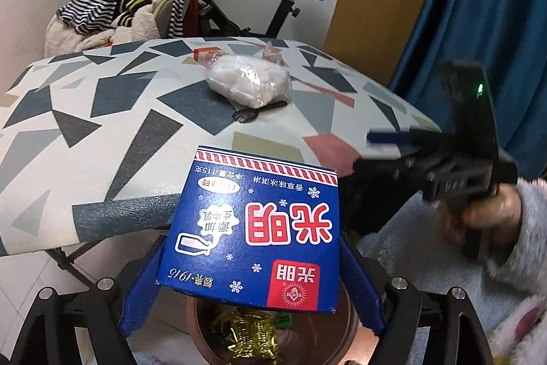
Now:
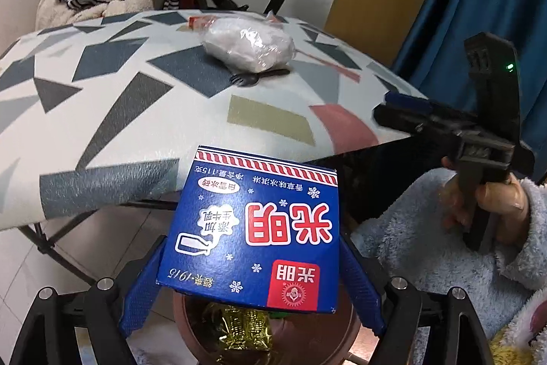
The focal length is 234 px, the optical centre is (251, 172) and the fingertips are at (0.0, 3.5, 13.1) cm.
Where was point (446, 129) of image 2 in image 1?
[420, 171]
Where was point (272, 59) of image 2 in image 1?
[270, 95]
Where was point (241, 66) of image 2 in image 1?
[243, 103]
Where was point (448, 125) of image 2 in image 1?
[422, 166]
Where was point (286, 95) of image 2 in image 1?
[282, 128]
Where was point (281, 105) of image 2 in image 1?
[277, 139]
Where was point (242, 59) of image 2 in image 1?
[243, 97]
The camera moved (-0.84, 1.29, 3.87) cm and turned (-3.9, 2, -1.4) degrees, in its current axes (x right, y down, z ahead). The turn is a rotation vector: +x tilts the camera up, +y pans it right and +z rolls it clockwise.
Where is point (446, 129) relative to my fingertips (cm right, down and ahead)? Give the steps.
Same point in image 1: (420, 171)
Lens distortion: too large to triangulate
Depth ≈ 11.5 cm
Right of the camera ≈ 13.2 cm
Down from the camera ≈ -2.9 cm
From the fingertips = (right, down, depth) − fingertips = (13.2, -2.9, 11.5) − (0.0, 3.5, 13.1) = (13.2, -6.4, -1.6) cm
Between the fingers? no
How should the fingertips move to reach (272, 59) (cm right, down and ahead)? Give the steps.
Same point in image 1: (270, 95)
Lens distortion: too large to triangulate
Depth ≈ 26.9 cm
Right of the camera ≈ 2.7 cm
Down from the camera ≈ -14.0 cm
From the fingertips = (right, down, depth) − fingertips = (2.7, -14.0, 26.9) − (0.0, 3.5, 13.1) = (2.7, -17.5, 13.8) cm
Between the fingers? no
